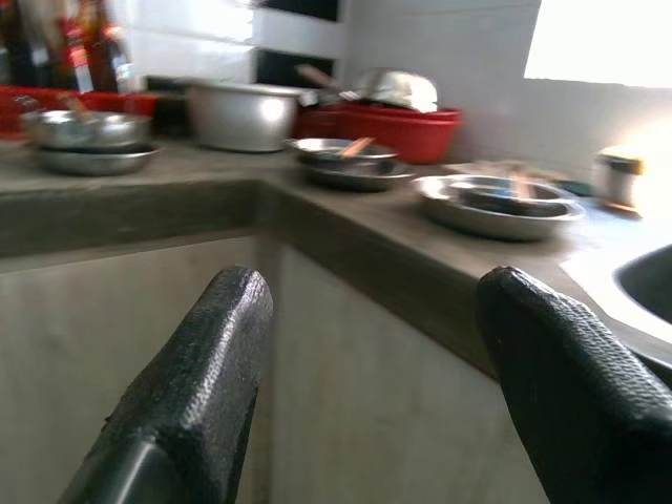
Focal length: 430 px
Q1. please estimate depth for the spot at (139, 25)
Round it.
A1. About 0.95 m from the camera.

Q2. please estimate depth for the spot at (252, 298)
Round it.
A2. About 0.09 m from the camera.

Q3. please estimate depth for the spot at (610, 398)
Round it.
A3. About 0.06 m from the camera.

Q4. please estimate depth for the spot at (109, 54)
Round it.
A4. About 0.78 m from the camera.

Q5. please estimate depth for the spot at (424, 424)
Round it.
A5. About 0.47 m from the camera.

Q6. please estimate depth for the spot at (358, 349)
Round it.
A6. About 0.54 m from the camera.

